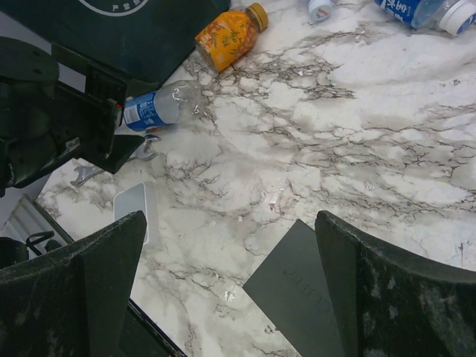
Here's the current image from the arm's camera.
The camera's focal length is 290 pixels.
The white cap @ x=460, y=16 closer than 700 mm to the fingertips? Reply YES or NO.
YES
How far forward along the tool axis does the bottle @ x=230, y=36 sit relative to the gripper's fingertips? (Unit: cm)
37.1
